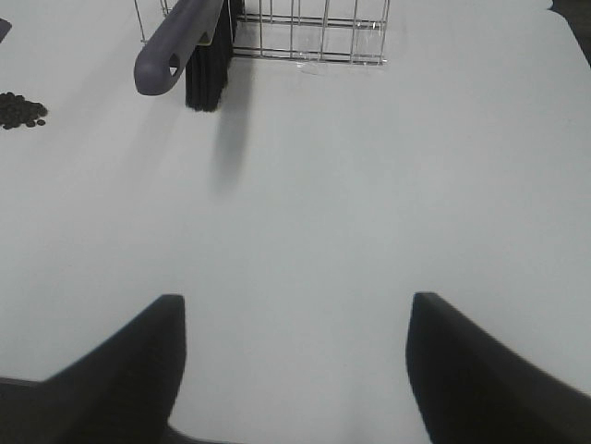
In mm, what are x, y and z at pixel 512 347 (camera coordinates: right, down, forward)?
(162, 106, 350)

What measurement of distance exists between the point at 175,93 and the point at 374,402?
0.379 meters

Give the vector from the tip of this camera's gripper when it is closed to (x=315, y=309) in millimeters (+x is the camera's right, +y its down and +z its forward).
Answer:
(15, 50, 244)

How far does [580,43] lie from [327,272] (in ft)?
1.595

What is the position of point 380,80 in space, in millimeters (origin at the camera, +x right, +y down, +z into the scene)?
(101, -149, 547)

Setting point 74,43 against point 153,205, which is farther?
point 74,43

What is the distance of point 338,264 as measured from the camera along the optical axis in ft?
1.281

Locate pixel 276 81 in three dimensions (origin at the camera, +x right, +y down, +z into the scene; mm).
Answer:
(-22, -145, 541)

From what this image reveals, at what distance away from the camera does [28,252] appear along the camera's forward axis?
390 millimetres

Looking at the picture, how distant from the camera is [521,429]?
2.64 inches

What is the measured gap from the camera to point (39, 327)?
0.351 meters

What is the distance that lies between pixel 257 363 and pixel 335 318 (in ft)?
0.226

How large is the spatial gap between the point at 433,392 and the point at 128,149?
42.6 cm

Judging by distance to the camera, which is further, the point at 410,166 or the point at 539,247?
the point at 410,166

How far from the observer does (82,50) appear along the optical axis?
22.31 inches

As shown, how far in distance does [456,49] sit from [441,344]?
0.566 m

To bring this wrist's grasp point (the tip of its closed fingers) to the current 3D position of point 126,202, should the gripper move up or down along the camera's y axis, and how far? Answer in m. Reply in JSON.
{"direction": "up", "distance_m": 0.035}

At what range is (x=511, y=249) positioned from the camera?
1.324ft

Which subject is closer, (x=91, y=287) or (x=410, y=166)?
(x=91, y=287)

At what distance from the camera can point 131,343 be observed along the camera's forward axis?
3.52 inches

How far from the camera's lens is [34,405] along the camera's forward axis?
2.72 inches

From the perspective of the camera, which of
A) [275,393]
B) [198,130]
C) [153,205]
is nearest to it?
[275,393]

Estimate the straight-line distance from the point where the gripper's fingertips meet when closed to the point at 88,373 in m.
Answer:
0.054

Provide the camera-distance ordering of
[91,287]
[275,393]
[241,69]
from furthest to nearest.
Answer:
[241,69] > [91,287] > [275,393]

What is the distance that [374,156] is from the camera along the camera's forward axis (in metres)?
0.469

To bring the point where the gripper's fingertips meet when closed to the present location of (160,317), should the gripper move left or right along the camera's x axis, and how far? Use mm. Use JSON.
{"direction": "left", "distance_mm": 29}

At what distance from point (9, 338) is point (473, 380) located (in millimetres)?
363
